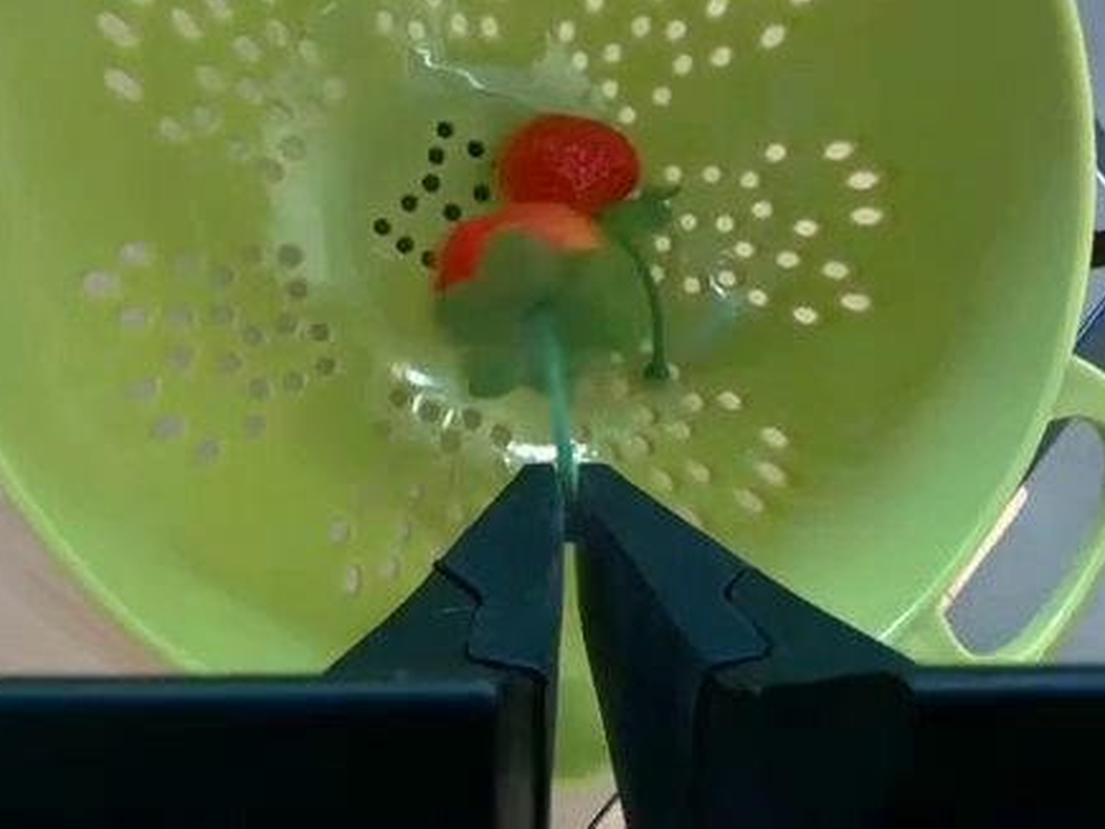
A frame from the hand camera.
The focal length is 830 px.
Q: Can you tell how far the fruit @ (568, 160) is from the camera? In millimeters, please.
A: It's roughly 154 millimeters from the lens.
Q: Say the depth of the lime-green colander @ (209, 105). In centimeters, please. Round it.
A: I'd estimate 13 centimeters.
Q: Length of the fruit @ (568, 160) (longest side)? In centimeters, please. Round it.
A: Roughly 3 centimeters.
